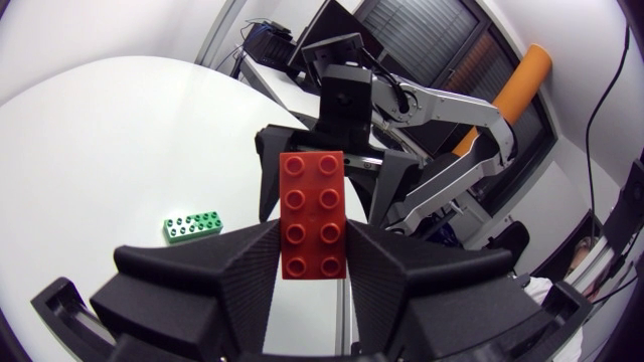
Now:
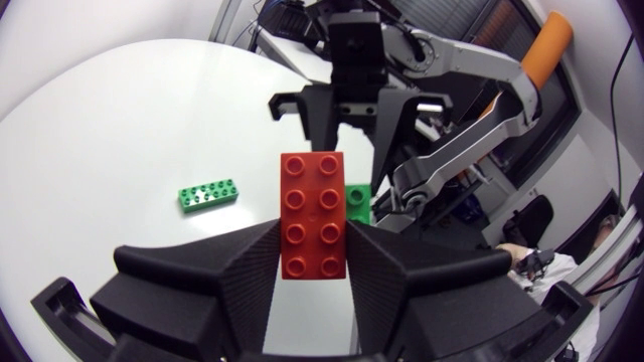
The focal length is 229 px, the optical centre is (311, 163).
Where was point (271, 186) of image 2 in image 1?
[253, 219]
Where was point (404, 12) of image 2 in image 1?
[385, 46]
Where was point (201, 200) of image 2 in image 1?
[187, 232]
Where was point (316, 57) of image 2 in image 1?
[297, 88]
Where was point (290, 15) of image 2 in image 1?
[275, 43]
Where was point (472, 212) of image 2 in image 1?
[446, 241]
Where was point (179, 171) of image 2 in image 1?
[163, 199]
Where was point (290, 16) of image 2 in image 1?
[275, 44]
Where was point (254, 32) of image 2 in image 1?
[238, 57]
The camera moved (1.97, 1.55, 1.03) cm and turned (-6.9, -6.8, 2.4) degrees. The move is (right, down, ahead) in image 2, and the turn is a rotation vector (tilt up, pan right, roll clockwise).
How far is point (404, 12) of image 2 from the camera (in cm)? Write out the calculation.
Match in image 1: (385, 46)
Lens distortion: too large to triangulate
Depth by eye ≈ 205.3 cm
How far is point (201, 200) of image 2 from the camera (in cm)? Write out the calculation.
Match in image 1: (187, 232)
Lens distortion: too large to triangulate
Depth by eye ≈ 31.0 cm
